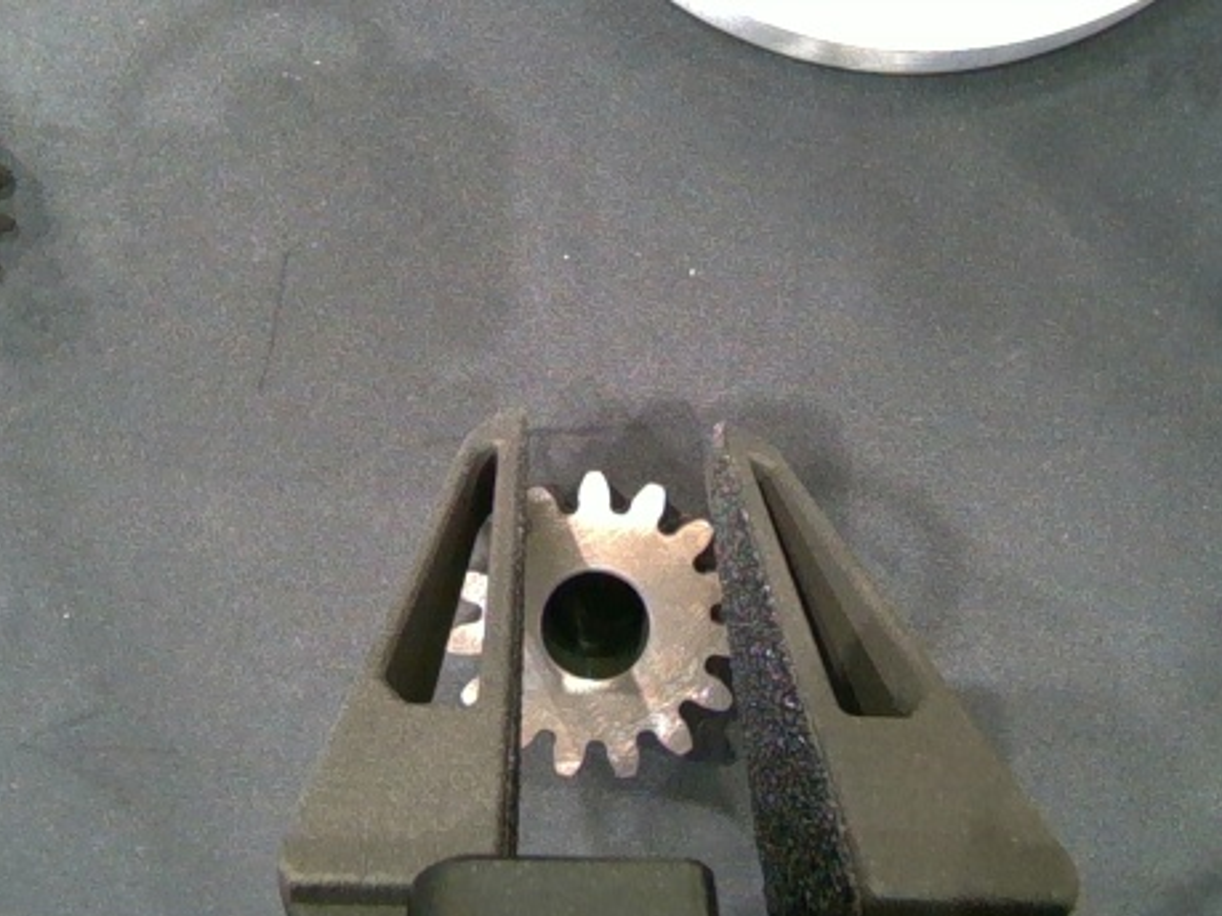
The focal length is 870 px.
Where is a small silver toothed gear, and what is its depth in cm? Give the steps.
Position in the image: (618, 627)
Opposite edges: (626, 507), (626, 776)
Size in pixels = 776 - 507 = 269 px
Actual size ≈ 3.6 cm
Distance = focal length × actual size / size in pixels = 870 × 3.6 / 269 = 11.6 cm
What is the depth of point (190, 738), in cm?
14.6
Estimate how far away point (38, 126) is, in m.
0.144
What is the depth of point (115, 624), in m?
0.146
